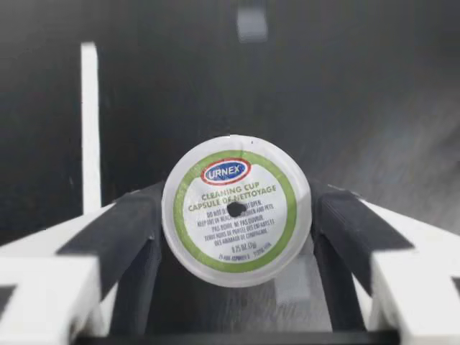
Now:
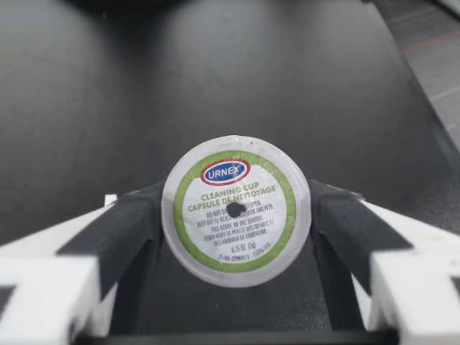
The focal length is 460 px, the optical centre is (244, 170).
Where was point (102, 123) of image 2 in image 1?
out of view
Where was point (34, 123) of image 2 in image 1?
out of view
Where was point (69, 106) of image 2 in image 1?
out of view
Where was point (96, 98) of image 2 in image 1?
out of view
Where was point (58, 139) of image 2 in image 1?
out of view
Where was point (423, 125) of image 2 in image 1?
out of view
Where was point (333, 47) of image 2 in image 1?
out of view
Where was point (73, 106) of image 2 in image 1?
out of view
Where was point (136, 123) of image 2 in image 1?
out of view
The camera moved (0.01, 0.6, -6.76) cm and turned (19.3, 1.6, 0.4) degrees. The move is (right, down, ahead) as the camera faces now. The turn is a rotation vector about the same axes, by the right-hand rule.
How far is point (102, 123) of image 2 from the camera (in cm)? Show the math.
Match in image 1: out of view, so can't triangulate
Depth by eye ≈ 39.6 cm
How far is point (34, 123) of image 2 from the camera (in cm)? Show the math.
Match in image 1: out of view, so can't triangulate
Depth by eye ≈ 38.8 cm
